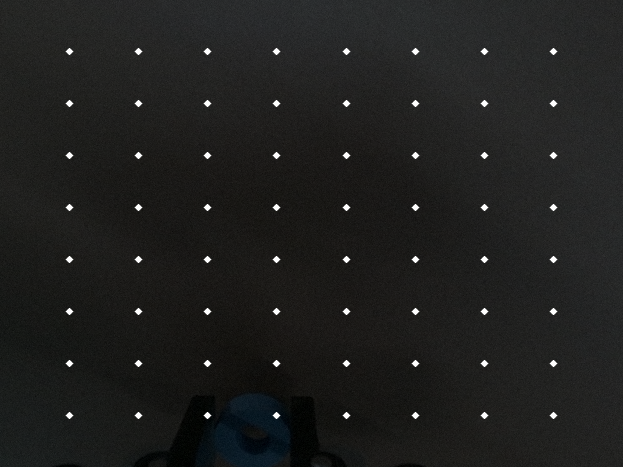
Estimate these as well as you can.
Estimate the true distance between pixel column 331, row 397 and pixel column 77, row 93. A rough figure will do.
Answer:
The distance is about 12 cm.
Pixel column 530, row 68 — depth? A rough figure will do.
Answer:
I'd estimate 13 cm.
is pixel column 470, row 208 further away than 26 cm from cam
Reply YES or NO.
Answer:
NO
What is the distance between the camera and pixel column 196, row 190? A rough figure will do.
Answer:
Approximately 14 cm.
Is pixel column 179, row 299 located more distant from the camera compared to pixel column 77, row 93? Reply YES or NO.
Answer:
YES
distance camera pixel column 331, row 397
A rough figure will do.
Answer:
Approximately 16 cm.
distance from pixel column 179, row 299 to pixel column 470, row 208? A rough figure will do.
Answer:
My estimate is 9 cm.
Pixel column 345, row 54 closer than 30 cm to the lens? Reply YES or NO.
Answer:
YES
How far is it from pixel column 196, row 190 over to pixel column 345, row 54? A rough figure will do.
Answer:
It comes to 5 cm.
